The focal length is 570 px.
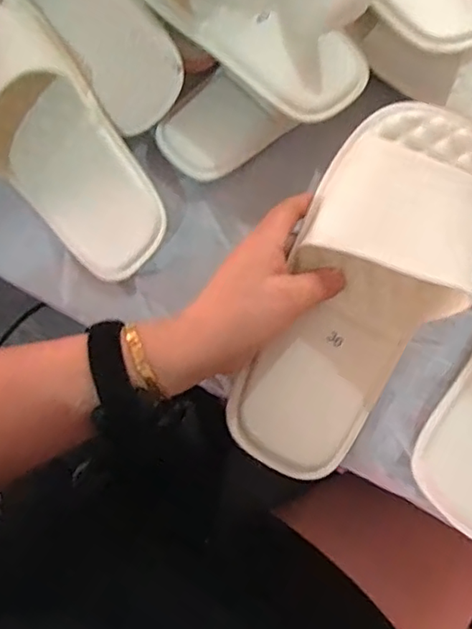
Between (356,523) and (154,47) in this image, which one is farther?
(356,523)

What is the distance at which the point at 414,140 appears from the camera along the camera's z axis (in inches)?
15.47

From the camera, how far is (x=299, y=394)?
15.35 inches

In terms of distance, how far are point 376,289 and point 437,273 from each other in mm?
43

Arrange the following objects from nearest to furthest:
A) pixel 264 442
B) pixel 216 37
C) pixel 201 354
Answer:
pixel 201 354 → pixel 264 442 → pixel 216 37

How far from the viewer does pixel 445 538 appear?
53.6 centimetres

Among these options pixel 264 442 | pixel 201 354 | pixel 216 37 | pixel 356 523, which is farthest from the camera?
pixel 356 523

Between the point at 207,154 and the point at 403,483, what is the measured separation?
11.42 inches

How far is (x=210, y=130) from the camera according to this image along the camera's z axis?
1.528ft

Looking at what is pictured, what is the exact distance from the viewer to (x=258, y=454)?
389mm

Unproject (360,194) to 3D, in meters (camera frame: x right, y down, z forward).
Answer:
(0.082, -0.080, 0.370)

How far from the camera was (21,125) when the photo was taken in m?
0.452

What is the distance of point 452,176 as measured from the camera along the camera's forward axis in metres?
0.372

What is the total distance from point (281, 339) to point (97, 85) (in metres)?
0.249

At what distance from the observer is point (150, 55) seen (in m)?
0.406

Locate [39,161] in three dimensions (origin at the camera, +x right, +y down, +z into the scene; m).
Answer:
(-0.162, -0.126, 0.454)

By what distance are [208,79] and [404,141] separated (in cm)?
18.5

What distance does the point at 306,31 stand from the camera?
16.53 inches

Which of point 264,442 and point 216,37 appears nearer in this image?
point 264,442

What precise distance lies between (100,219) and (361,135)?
20.8 cm

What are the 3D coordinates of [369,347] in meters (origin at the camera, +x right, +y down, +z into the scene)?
(0.089, 0.020, 0.389)

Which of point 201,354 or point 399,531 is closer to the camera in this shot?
point 201,354

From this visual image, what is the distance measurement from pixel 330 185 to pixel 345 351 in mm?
113
